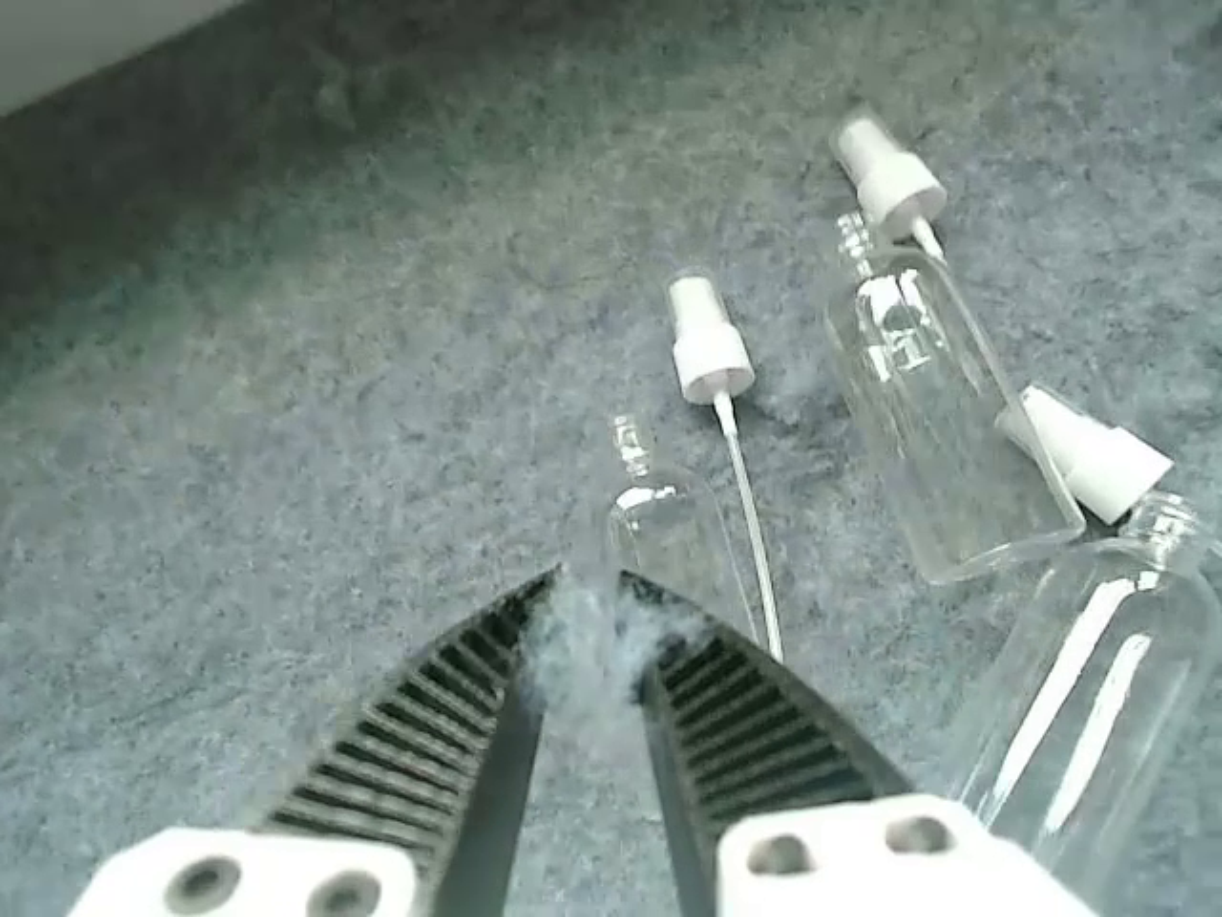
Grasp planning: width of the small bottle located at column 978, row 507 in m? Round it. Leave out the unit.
0.05
